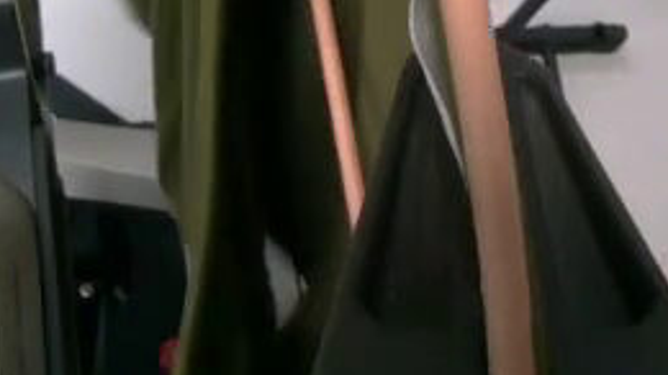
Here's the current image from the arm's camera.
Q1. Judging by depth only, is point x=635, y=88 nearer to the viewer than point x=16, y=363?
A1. no

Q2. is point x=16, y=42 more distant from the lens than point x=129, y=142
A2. no

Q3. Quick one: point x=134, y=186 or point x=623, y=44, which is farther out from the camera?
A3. point x=623, y=44

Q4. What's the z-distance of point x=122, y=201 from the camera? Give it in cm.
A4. 81.6 centimetres

